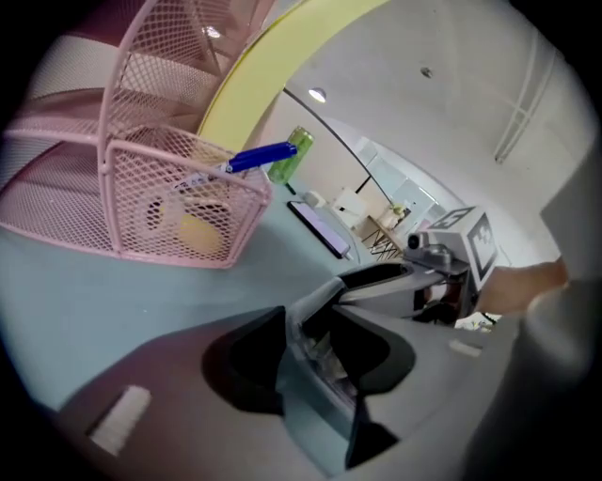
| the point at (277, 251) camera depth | 6.7 inches |
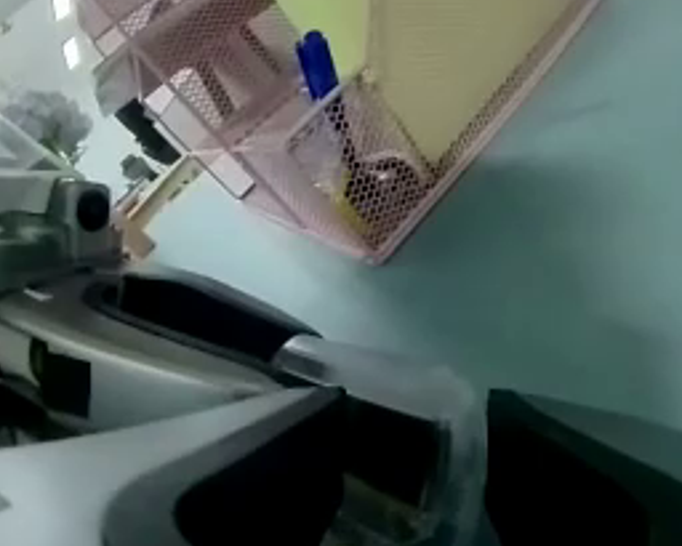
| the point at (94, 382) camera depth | 4.3 inches |
